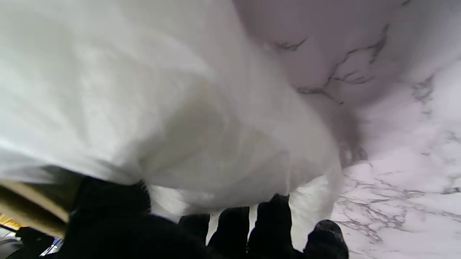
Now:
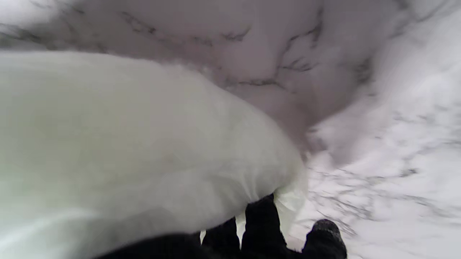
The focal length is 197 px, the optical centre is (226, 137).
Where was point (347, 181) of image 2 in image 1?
[383, 191]
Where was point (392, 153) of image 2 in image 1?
[437, 170]
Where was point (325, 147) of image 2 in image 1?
[365, 157]
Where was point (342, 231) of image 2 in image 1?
[367, 236]
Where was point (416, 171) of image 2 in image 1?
[459, 190]
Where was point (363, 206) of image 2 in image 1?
[394, 216]
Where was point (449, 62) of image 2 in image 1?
out of view
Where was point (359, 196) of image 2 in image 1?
[392, 206]
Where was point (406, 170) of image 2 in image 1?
[449, 188]
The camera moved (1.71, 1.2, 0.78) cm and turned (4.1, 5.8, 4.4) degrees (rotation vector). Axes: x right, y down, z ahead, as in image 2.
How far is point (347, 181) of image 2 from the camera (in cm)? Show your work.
In image 1: (383, 191)
Lens distortion: small
With the camera's turn undone = (383, 191) rotated by (-4.1, -5.8, -4.4) degrees = (359, 191)
Shift in x = 359 - 347 = 12 px
Pixels from centre = 359 - 226 = 133 px
Depth = (focal length * move right - pixels from centre * move ahead) / shift = (197 * 1.71 - 133 * 0.78) / 12 = (336.87 - 103.74) / 12 = 233.13 / 12 = 19.4 cm
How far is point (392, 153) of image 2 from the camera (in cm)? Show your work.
In image 1: (437, 170)
Lens distortion: too large to triangulate
Depth ~ 15.5 cm
